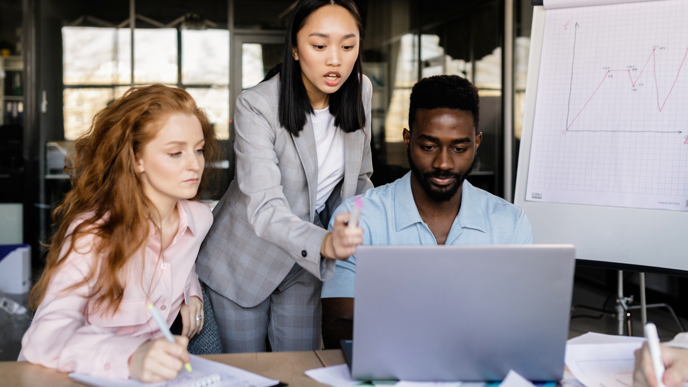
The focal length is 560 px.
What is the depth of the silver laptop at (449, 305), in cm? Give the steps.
Endpoints: (353, 313), (569, 313)
Actual span: about 35.2 cm
Span in the image = 569 - 353 = 216 px
Depth = focal length * actual span / span in the image = 560 * 35.2 / 216 = 91.3 cm
